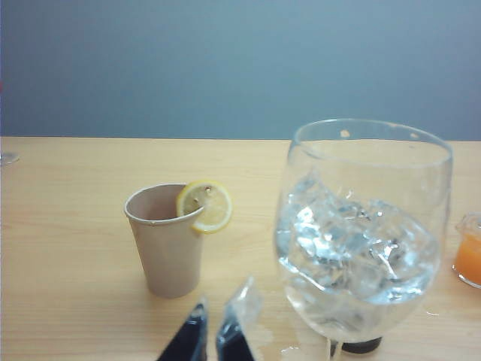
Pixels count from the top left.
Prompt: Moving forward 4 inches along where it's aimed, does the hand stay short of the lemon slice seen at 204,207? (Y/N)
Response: Y

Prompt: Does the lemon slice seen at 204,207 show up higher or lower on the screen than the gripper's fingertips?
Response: higher

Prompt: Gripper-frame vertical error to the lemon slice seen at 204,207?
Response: down: 3.5 inches

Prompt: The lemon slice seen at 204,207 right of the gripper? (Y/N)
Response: N

